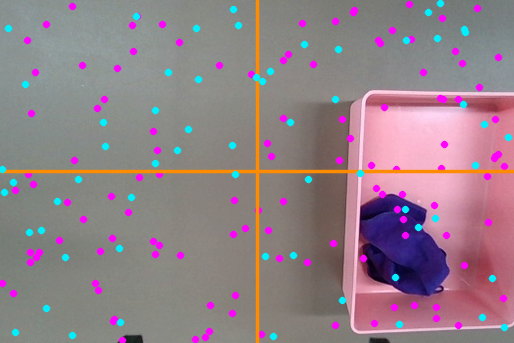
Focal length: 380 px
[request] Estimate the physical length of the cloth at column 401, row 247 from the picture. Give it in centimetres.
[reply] 14.8 cm
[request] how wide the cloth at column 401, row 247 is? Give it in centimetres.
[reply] 10.5 cm
